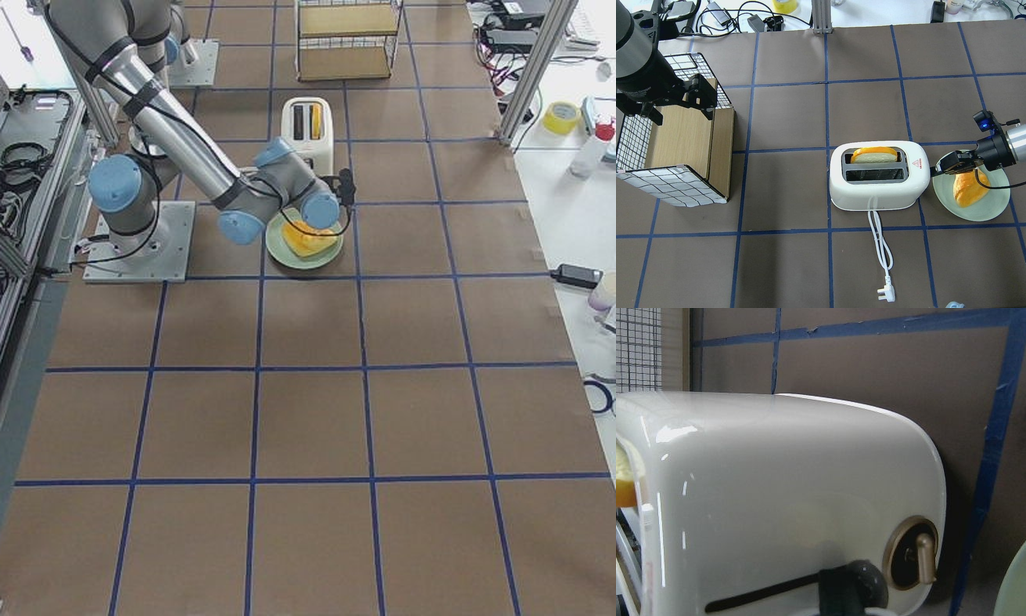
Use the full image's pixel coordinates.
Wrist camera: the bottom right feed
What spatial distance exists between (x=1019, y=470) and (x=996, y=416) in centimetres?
3.0

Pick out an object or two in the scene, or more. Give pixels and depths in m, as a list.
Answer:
- small brass dial [914,551]: 0.186 m

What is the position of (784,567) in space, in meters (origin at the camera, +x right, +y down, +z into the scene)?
(-0.015, 0.043, 0.148)

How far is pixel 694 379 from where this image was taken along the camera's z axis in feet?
1.968

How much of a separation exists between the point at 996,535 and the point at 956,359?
99 millimetres

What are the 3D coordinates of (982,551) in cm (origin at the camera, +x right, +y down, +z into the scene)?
(8.9, 4.9, 20.2)

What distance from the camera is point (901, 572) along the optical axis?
0.186 m

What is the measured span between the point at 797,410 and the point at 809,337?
6.03 inches

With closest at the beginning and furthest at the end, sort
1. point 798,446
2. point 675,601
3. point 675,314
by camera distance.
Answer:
1. point 675,601
2. point 798,446
3. point 675,314

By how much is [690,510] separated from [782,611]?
0.192 ft

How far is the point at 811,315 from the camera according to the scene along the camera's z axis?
0.320m

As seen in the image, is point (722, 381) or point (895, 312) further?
point (722, 381)

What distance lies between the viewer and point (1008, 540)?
19.0 centimetres

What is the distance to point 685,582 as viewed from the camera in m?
0.129

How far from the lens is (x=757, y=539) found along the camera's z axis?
0.141 metres

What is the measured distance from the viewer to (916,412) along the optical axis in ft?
0.765

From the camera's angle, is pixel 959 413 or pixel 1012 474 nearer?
pixel 1012 474

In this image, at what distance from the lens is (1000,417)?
0.189 metres
